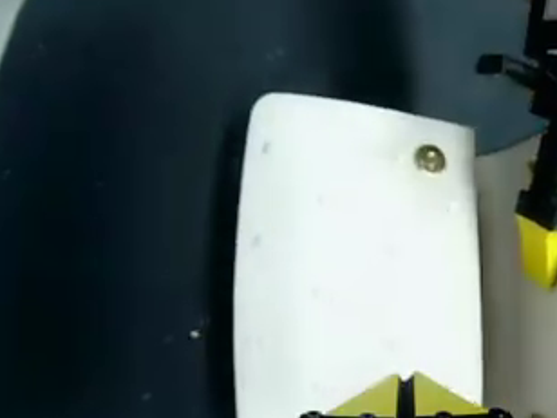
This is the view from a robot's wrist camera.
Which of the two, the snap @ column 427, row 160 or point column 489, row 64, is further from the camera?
the snap @ column 427, row 160
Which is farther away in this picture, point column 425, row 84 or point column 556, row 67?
point column 425, row 84
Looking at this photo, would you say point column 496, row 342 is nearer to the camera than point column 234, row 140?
yes
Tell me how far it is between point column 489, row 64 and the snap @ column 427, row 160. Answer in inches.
3.0 inches
